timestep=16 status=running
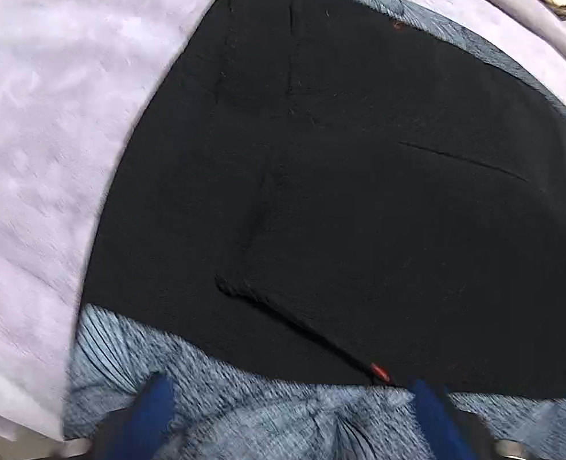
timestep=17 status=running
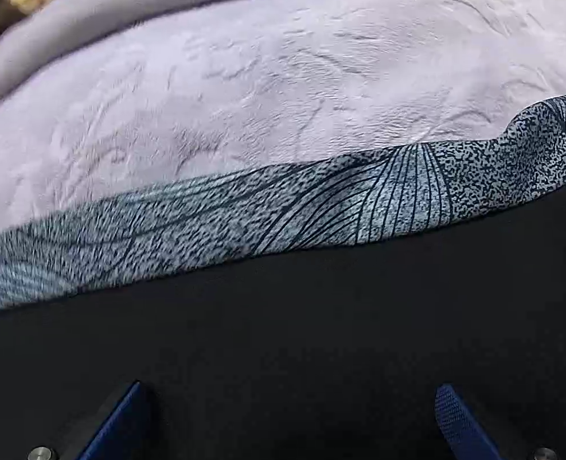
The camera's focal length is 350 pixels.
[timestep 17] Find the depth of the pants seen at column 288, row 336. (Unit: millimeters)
112mm
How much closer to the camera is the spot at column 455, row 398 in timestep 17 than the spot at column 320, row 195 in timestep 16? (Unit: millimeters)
90mm
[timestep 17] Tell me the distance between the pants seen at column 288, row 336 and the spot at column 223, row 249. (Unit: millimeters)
39mm
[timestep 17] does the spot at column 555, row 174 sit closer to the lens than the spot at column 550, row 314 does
no
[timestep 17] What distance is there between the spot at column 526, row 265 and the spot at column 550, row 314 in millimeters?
21mm
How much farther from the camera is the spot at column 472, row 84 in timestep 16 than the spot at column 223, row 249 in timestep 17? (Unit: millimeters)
119mm
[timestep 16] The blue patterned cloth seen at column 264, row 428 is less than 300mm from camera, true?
yes
